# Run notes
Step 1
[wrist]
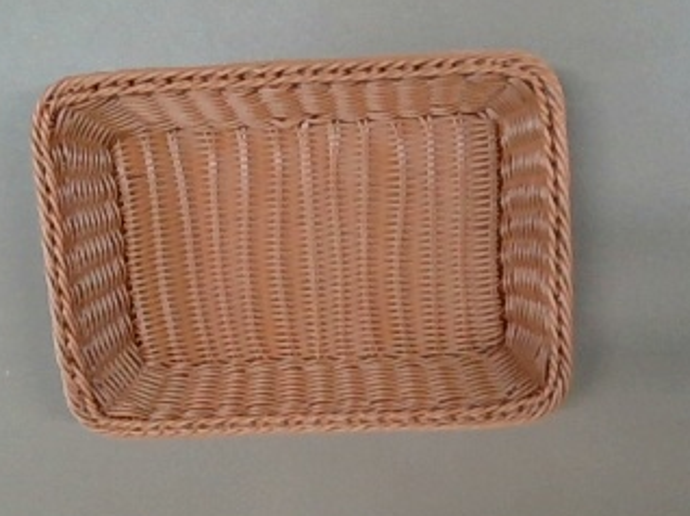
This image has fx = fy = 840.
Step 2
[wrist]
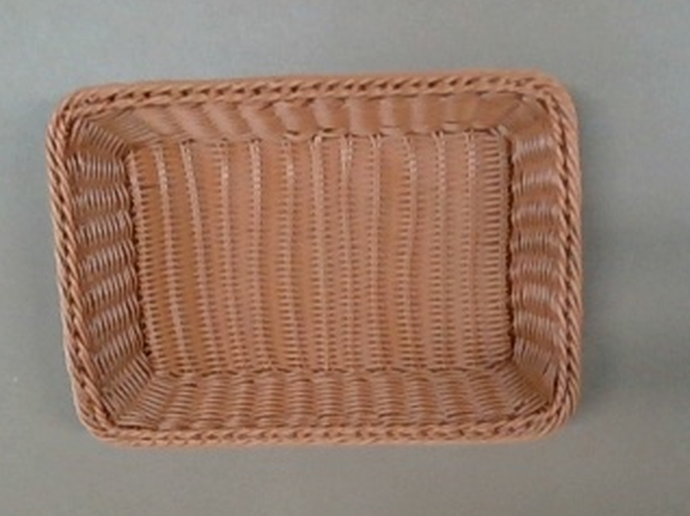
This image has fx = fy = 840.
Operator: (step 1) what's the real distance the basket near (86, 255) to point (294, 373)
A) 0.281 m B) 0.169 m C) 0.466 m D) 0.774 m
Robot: B
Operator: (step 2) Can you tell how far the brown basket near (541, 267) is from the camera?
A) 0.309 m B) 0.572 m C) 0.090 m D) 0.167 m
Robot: B
